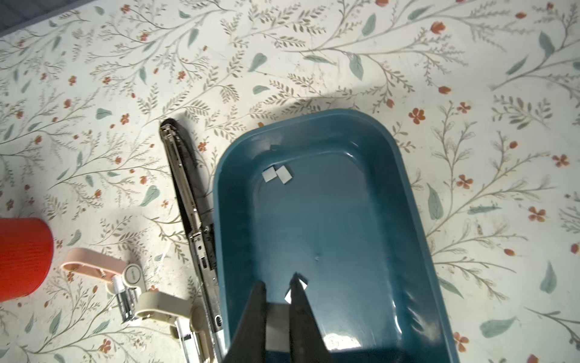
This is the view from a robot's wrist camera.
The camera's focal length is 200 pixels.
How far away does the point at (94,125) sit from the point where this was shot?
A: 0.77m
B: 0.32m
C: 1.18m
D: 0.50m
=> B
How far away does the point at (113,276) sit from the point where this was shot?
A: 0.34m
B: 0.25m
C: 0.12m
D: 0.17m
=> B
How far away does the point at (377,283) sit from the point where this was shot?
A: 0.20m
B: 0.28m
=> A
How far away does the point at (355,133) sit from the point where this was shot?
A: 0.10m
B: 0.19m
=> B
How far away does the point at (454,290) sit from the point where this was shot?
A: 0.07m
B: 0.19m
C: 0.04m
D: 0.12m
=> B
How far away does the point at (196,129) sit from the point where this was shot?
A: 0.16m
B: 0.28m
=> B
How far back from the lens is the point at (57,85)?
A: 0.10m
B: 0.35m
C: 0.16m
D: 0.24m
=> B
